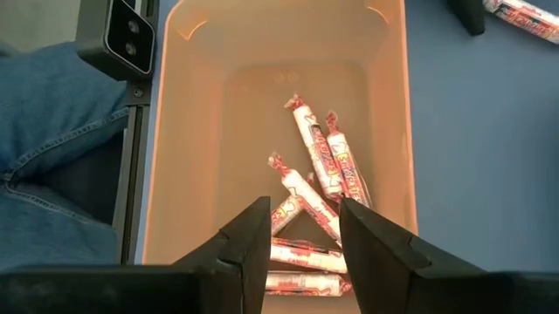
What's the lateral misalignment of the orange bin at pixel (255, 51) relative to the jaws?
a: left: 0.03 m
b: right: 0.03 m
a
What's the approach-axis offset to the orange bin from the fingertips?
a: 0.26 m
b: 0.12 m
b
